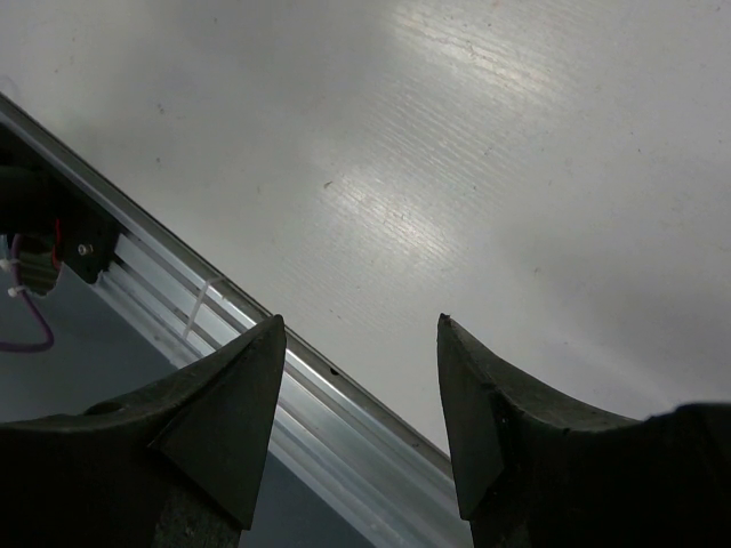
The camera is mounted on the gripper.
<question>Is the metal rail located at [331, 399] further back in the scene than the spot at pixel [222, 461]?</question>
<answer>yes</answer>
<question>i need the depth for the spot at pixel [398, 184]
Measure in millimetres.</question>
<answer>285 mm</answer>
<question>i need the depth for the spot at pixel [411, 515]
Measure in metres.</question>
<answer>0.320 m</answer>
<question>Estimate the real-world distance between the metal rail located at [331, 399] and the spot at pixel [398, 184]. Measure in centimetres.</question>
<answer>16.4 cm</answer>
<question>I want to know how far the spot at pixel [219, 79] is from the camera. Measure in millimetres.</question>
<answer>329 mm</answer>
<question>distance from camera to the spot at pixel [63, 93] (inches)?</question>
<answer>15.8 in</answer>
